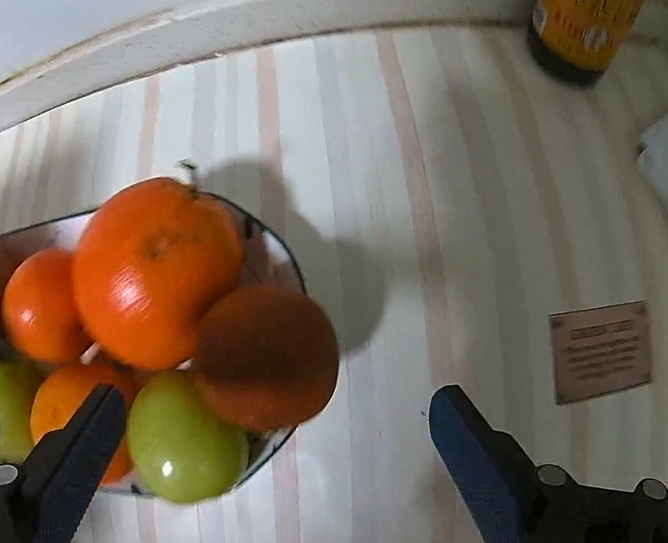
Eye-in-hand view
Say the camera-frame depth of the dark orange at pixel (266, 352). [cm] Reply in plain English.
That's 13 centimetres.

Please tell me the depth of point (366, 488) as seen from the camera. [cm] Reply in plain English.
Point (366, 488) sits about 19 centimetres away.

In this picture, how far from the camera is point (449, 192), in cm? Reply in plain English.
The camera is 22 centimetres from point (449, 192).

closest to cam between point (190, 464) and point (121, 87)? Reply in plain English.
Point (190, 464) sits closer.

